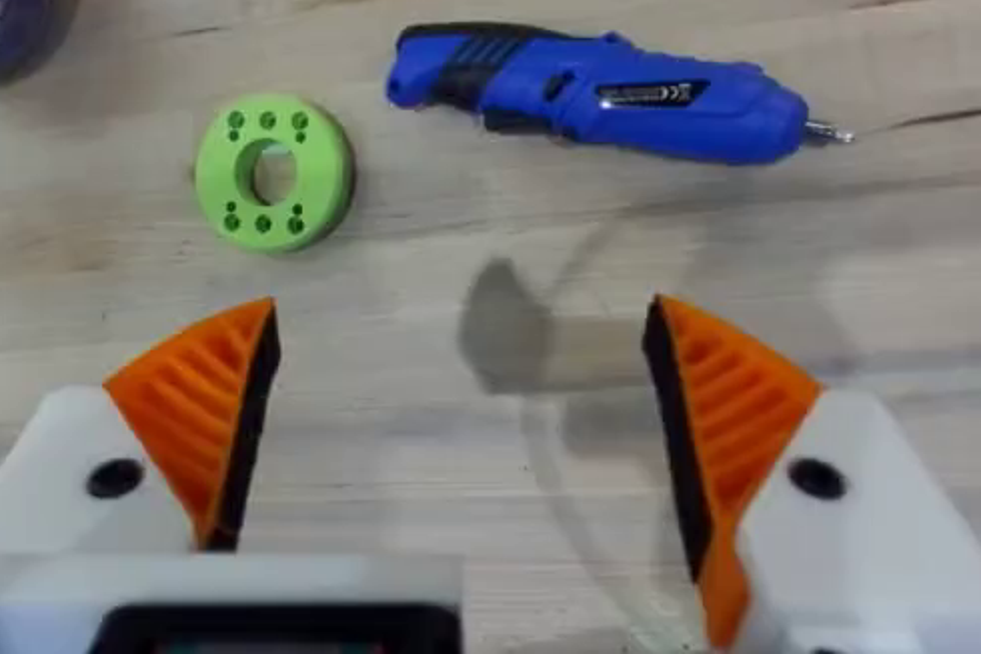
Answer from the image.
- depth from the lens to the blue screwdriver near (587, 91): 345 mm.
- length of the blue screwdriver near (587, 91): 197 mm.
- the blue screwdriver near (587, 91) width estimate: 48 mm.
